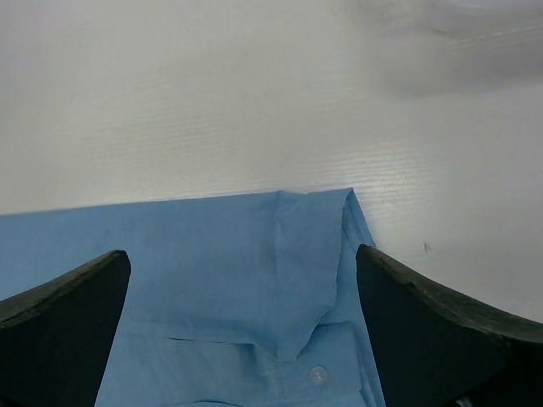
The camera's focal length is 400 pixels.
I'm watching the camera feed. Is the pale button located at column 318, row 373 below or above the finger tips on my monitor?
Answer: below
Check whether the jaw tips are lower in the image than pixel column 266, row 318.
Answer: no
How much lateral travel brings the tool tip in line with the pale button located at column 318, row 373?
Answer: right by 47 mm
